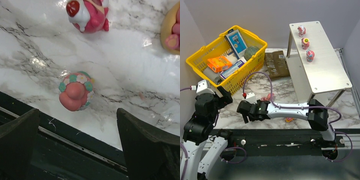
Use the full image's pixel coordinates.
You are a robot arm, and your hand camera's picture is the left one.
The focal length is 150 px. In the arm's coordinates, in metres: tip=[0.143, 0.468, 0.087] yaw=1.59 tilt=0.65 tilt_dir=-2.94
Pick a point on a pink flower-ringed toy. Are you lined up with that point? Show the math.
Pink flower-ringed toy: pixel (75, 92)
Spot straight below the gripper: (79, 109)
Gap right in the image ≈ -0.003 m
Gap up in the image ≈ 0.019 m
Image right, in the arm's axes = (cos(yaw), sin(yaw)) = (cos(1.59), sin(1.59)) = (-0.019, 1.000)
Image up, in the arm's axes = (-sin(yaw), cos(yaw)) = (-1.000, -0.019)
Move = gap right × image right + gap up × image up = -0.003 × (-0.019, 1.000) + 0.019 × (-1.000, -0.019) = (-0.019, -0.003) m
Goal = tip + move = (0.143, 0.468) + (-0.019, -0.003) = (0.124, 0.465) m
Distance to move = √((-0.019)² + (-0.003)²) = 0.019 m
Lined up (within 0.02 m)? 0.019 < 0.02, so yes
